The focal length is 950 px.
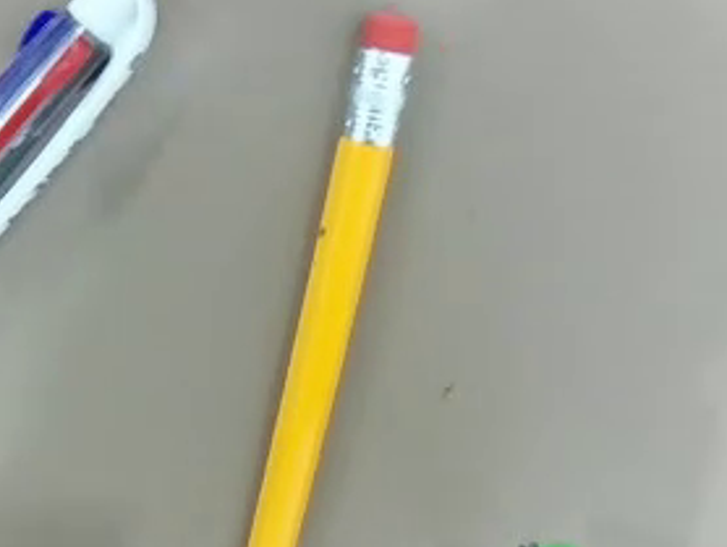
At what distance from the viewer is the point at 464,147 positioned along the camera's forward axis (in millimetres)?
133

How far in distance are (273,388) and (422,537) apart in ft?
0.12

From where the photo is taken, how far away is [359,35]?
0.409 ft

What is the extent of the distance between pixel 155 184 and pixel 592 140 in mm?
62

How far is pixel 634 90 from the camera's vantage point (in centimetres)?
13.3

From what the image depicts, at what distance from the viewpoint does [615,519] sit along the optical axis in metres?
0.16

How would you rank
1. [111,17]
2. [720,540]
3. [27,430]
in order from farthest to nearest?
[720,540]
[27,430]
[111,17]

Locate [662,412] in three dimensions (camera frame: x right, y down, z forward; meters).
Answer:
(0.051, 0.022, 0.153)

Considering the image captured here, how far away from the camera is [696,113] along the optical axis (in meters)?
0.14

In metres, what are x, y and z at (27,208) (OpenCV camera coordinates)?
(-0.046, -0.010, 0.126)

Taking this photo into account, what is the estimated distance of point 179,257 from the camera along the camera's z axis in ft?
0.43

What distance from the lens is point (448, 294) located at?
140 mm

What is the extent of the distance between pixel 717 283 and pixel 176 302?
0.278 ft

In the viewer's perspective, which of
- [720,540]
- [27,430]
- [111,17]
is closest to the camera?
[111,17]

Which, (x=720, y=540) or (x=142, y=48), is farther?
(x=720, y=540)

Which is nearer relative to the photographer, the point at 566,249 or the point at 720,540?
the point at 566,249

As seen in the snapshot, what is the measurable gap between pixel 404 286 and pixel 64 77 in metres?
0.06

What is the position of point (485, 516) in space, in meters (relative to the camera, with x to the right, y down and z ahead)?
(0.021, 0.040, 0.155)

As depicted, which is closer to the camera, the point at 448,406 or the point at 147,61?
the point at 147,61

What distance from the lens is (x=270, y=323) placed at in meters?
0.14

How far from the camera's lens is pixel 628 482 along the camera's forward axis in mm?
157

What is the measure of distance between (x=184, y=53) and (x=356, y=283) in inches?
1.55
